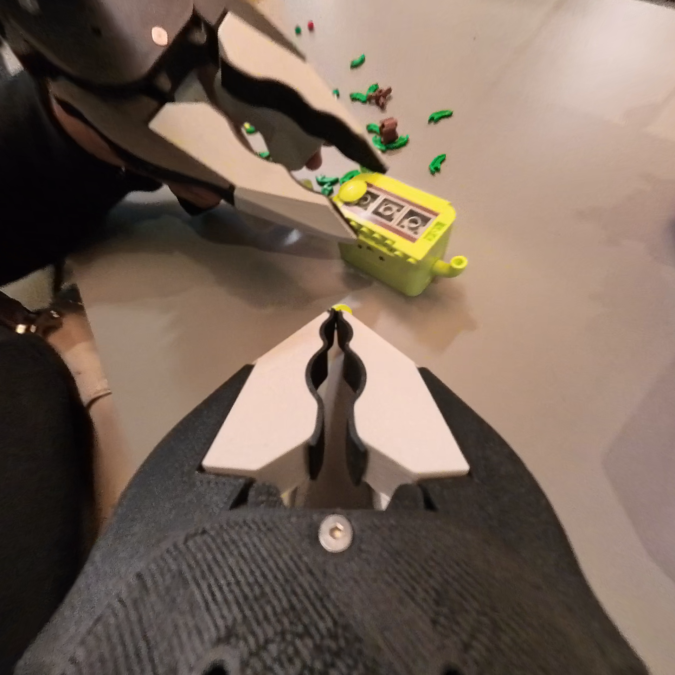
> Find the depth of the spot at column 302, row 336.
That's 0.109 m.
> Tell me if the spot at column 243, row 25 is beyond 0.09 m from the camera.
Yes.
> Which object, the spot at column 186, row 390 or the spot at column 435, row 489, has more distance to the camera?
The spot at column 186, row 390, by depth.
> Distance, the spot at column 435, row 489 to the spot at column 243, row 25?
It's about 0.206 m.
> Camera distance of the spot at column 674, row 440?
Roughly 0.123 m.
